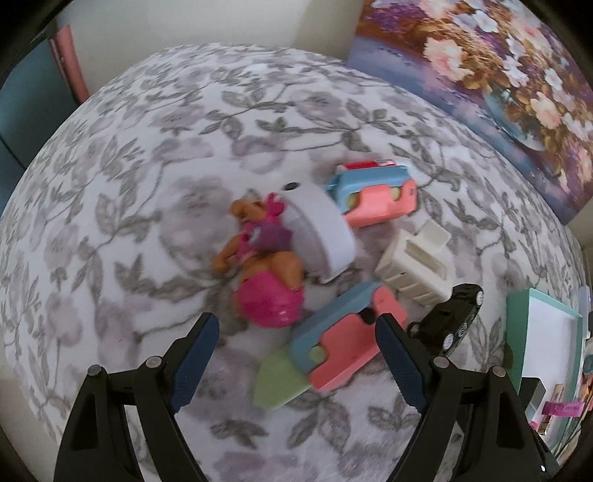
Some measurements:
At what distance from the camera does the spot at pixel (264,146) appear?
1. 18.7 cm 2. 5.3 cm 3. 9.9 cm
1
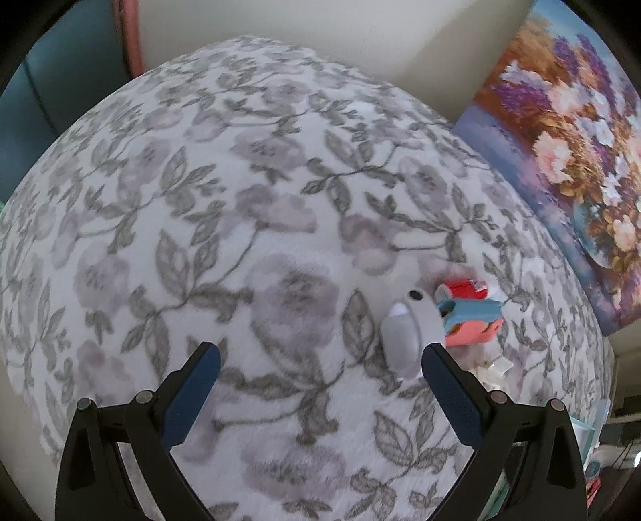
At what distance from the camera does the spot at pixel (460,204) appear?
1. 12.3 cm 2. 23.5 cm
2
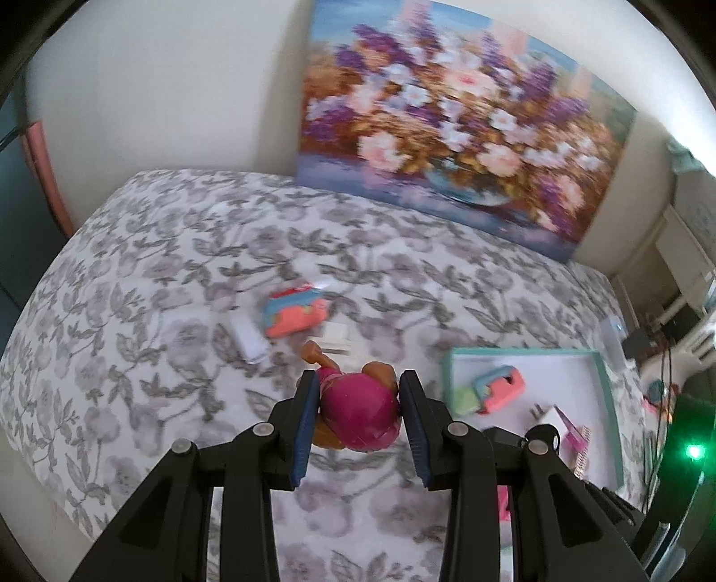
At what distance from the camera does the spot at pixel (243,235) appear?
1. 19.3 cm 2. 38.8 cm 3. 77.8 cm 4. 9.6 cm
2
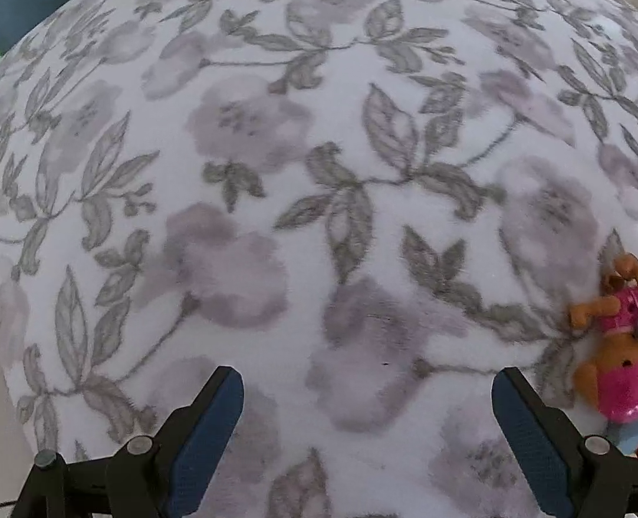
At what distance from the camera does the spot at pixel (419,446) appear?
1. 28.6 cm 2. 13.2 cm
2
